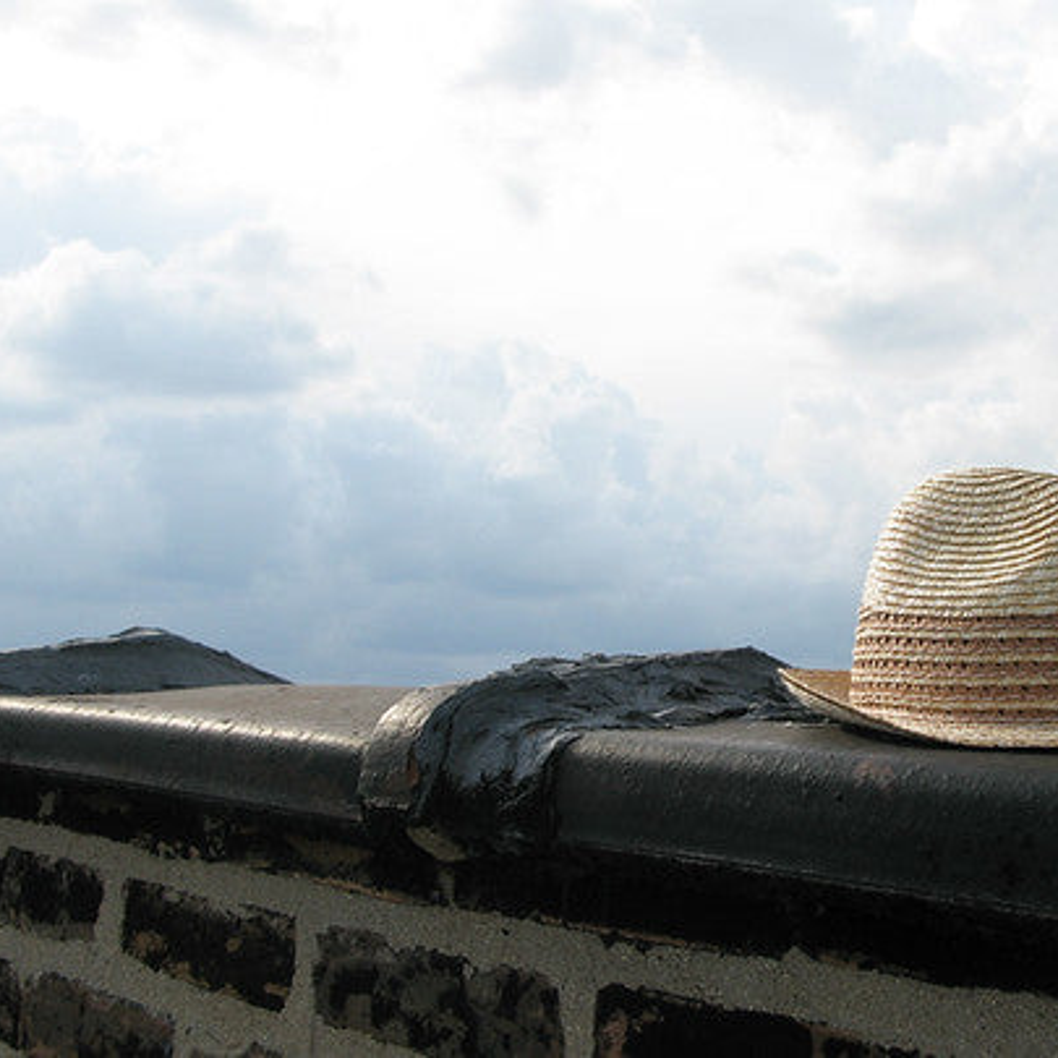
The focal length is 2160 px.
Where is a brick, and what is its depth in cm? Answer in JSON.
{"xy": [210, 944], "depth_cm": 129.1}
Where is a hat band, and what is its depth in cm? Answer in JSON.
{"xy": [1041, 664], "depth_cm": 114.2}
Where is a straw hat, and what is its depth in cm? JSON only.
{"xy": [1048, 628], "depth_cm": 115.1}
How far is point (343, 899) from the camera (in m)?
1.212
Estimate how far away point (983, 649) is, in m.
1.153
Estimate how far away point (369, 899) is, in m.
1.197
